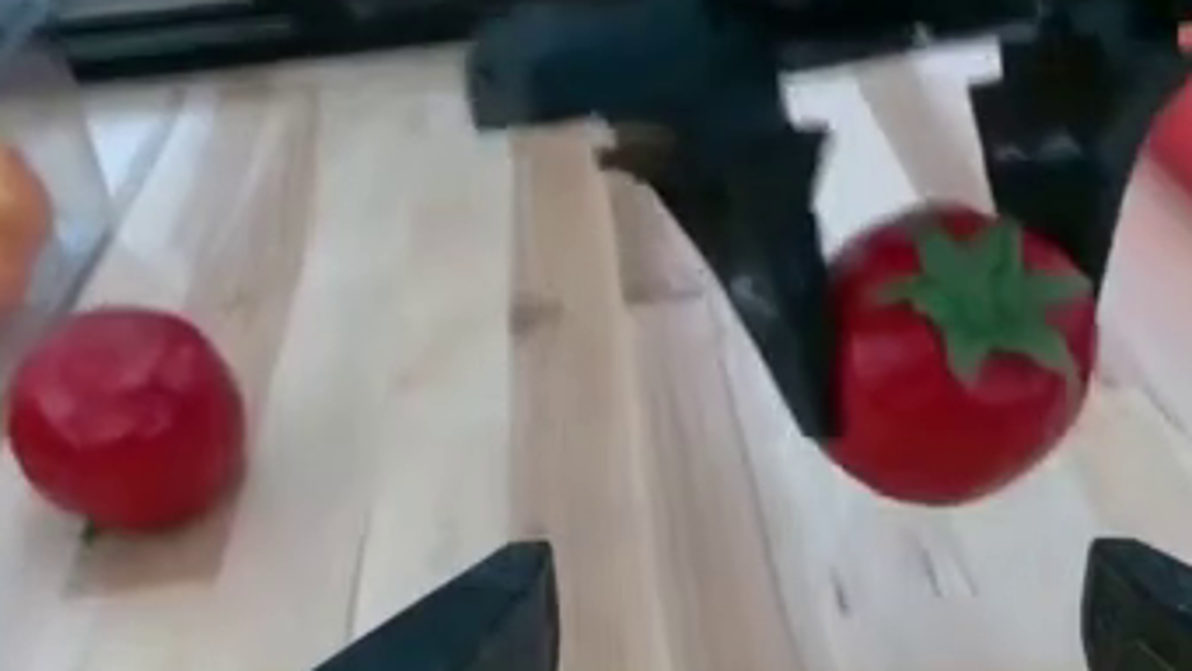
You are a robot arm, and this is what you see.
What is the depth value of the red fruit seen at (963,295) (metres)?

Approximately 0.237 metres.

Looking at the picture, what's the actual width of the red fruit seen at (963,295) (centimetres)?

Approximately 5.4 centimetres.

